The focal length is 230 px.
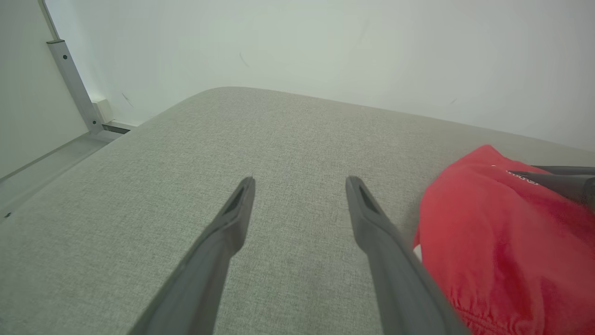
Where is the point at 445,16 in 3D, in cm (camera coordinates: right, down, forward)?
(33.7, -36.5, 49.7)

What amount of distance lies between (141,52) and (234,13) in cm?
35.5

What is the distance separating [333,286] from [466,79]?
0.643 meters

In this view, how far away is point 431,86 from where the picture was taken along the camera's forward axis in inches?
23.01

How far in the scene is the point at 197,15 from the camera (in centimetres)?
60.6

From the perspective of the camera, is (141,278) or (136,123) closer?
(141,278)

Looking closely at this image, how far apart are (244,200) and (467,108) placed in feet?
2.354

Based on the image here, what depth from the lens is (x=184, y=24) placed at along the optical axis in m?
0.626

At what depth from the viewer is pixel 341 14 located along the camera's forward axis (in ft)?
1.770

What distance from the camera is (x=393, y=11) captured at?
0.514m

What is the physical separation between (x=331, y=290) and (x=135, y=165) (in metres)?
0.260

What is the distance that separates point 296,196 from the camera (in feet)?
0.778

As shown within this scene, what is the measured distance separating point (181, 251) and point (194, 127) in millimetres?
213

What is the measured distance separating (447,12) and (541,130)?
0.417 metres

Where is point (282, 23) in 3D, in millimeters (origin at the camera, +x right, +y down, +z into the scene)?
(-39, -397, 577)

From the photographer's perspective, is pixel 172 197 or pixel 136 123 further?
pixel 136 123

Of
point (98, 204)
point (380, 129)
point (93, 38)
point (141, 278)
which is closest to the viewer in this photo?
point (141, 278)

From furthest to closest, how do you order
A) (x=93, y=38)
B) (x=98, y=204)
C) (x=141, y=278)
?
(x=93, y=38) → (x=98, y=204) → (x=141, y=278)

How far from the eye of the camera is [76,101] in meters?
0.756

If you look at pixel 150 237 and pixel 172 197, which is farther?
pixel 172 197

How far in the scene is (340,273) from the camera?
184 mm

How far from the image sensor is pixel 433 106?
0.610m

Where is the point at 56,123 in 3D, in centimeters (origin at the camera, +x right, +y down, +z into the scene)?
(-82.2, -17.8, 72.1)
